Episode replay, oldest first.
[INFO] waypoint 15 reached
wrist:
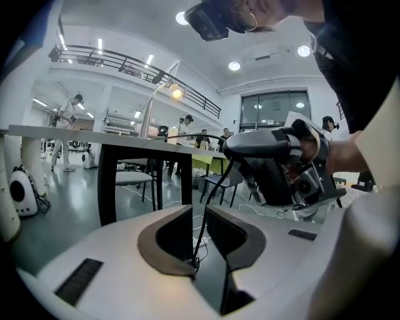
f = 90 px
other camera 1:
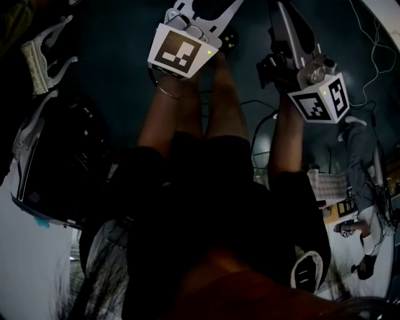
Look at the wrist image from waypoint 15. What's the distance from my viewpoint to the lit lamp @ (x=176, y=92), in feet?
Approx. 1.7 ft.
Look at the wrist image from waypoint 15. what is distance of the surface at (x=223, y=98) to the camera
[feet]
Approx. 16.9 ft.
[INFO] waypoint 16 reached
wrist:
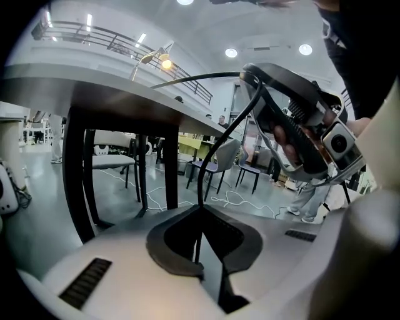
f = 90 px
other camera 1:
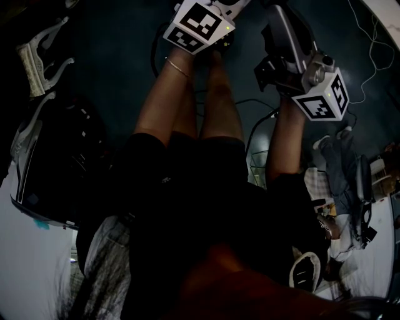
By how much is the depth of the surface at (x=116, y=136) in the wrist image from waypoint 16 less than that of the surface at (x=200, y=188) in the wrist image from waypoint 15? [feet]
3.3 ft.
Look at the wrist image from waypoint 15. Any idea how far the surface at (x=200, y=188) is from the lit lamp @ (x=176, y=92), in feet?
Approx. 5.3 ft.
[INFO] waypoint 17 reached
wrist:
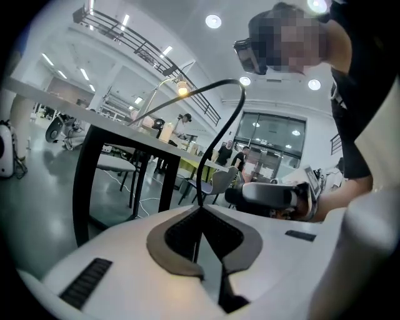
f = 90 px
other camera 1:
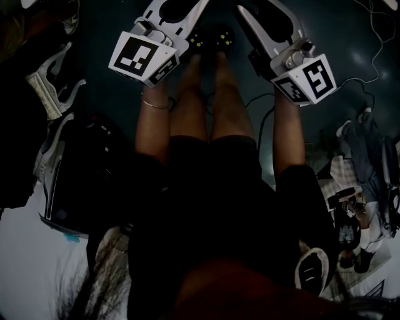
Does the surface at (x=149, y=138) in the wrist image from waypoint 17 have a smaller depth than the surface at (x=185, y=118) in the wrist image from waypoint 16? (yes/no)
Yes.
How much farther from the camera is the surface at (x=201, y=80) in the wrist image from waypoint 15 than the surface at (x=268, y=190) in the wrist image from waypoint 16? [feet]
7.6 ft.
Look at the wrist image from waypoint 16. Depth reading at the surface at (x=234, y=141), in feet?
Approx. 3.2 ft.
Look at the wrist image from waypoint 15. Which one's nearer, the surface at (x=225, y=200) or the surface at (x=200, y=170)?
The surface at (x=225, y=200).
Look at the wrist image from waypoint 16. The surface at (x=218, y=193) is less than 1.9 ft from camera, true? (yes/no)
No.
